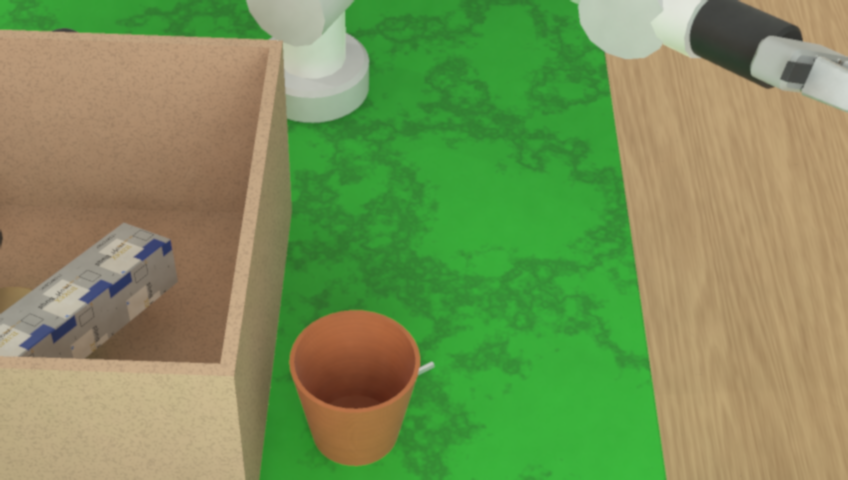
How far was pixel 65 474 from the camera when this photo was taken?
81.9 cm

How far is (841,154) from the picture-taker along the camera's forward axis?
2.27 meters

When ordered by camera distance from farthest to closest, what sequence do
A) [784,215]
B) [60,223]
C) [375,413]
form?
[784,215]
[60,223]
[375,413]

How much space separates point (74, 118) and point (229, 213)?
143 mm

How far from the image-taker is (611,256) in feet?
3.45

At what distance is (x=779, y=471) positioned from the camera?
1825 millimetres

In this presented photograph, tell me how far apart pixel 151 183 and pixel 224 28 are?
0.799 feet

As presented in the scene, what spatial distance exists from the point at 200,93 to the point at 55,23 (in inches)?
12.63

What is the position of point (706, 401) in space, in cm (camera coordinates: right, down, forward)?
(39.9, 22.8, 190.3)

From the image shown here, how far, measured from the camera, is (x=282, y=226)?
1002 millimetres

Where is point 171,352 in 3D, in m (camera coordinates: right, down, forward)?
(-0.181, 0.081, 0.968)

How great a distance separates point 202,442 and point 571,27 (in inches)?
24.43

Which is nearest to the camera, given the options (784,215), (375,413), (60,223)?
(375,413)

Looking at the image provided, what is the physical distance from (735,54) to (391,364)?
34.5 cm

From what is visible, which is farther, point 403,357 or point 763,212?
point 763,212

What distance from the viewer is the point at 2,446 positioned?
79.9 centimetres

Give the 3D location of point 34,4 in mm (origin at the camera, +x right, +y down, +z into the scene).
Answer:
(-362, -219, 1251)

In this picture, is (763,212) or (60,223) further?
(763,212)

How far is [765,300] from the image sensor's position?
2.04 meters

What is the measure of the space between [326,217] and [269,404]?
18.8cm

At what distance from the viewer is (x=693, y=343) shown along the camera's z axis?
1.98 metres

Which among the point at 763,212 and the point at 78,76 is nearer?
the point at 78,76

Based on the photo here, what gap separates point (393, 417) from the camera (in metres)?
0.87
